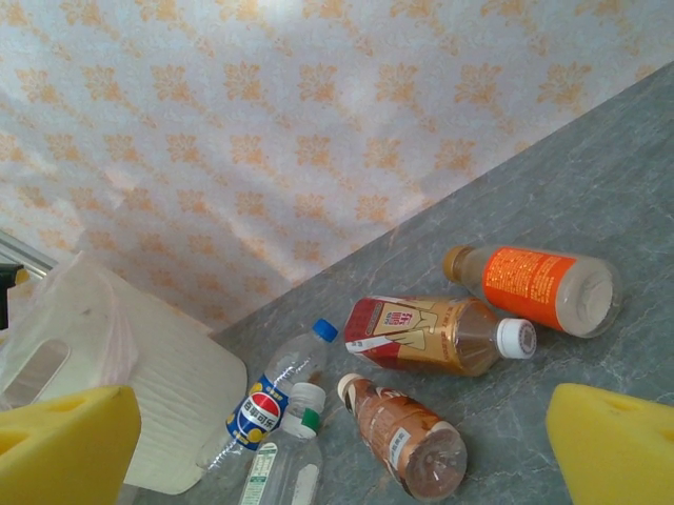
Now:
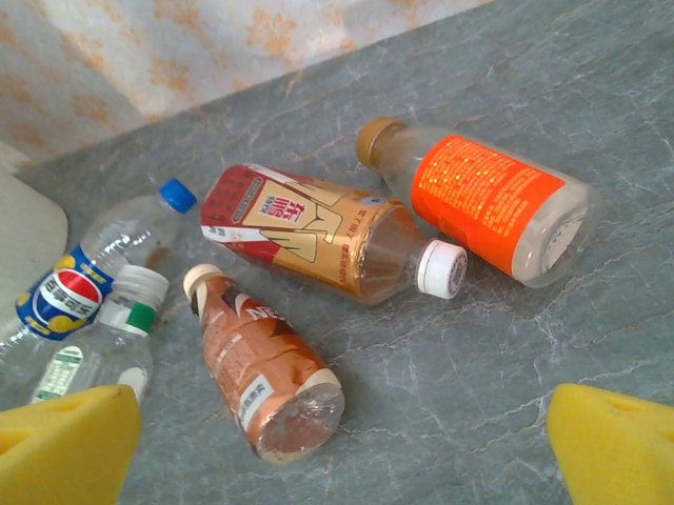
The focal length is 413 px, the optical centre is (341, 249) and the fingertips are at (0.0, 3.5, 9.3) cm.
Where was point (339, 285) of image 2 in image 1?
[445, 363]
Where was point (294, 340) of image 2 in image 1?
[421, 407]
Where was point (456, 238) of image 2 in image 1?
[521, 315]
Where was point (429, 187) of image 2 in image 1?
[493, 284]
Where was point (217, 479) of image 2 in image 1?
out of view
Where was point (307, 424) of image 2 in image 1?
[440, 466]
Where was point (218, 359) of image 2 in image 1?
[370, 427]
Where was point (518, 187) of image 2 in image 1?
[546, 270]
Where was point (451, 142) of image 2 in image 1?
[500, 252]
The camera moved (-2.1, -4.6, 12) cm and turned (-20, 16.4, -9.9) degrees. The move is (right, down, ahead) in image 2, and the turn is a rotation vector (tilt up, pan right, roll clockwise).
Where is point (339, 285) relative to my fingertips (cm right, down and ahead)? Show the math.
In image 1: (445, 363)
Lens distortion: small
Corrected for the turn = (445, 363) rotated by (20, -16.4, 9.9) degrees = (315, 220)
Parallax in y = 220 - 285 = -65 px
Pixels from centre = 220 - 249 = -29 px
Depth = (focal length * move down - pixels from centre * move ahead) / parallax = (413 * (-4.6) - (-29) * 12) / (-65) = (-1899.8 - (-348)) / (-65) = -1551.8 / (-65) = 23.9 cm
Right of the camera = (x - centre x) * depth / focal length = (339 - 341) * 23.9 / 413 = -0.1 cm
Down from the camera = (y - centre y) * depth / focal length = (285 - 249) * 23.9 / 413 = 2.1 cm
From the fingertips = (right, down, depth) - fingertips = (-0.1, 2.1, 23.9) - (0.0, 3.5, 9.3) = (-0.1, -1.4, 14.6) cm
If I closed now, would that point be between the fingertips? no
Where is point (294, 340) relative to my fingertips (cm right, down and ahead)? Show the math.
In image 1: (421, 407)
Lens distortion: small
Corrected for the turn = (421, 407) rotated by (20, -16.4, 9.9) degrees = (286, 255)
Parallax in y = 255 - 340 = -85 px
Pixels from centre = 255 - 249 = 6 px
Depth = (focal length * move down - pixels from centre * move ahead) / parallax = (413 * (-4.6) - 6 * 12) / (-85) = (-1899.8 - 72) / (-85) = -1971.8 / (-85) = 23.2 cm
Right of the camera = (x - centre x) * depth / focal length = (294 - 341) * 23.2 / 413 = -2.6 cm
Down from the camera = (y - centre y) * depth / focal length = (340 - 249) * 23.2 / 413 = 5.1 cm
From the fingertips = (right, down, depth) - fingertips = (-2.6, 5.1, 23.2) - (0.0, 3.5, 9.3) = (-2.6, 1.6, 13.9) cm
If I closed now, would that point be between the fingertips? no
